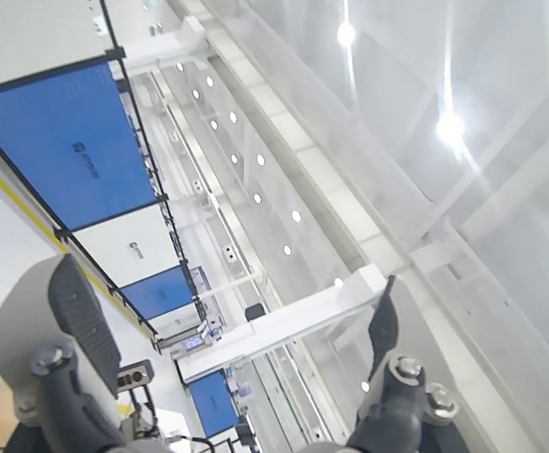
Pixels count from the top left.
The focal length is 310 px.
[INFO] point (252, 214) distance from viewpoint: 7.3 m.
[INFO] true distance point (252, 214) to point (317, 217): 1.9 m.
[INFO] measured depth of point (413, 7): 3.7 m.
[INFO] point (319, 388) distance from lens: 6.3 m.
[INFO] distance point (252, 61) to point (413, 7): 3.5 m.
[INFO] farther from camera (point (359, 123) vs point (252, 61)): Point (252, 61).
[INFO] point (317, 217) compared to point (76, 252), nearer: Point (76, 252).
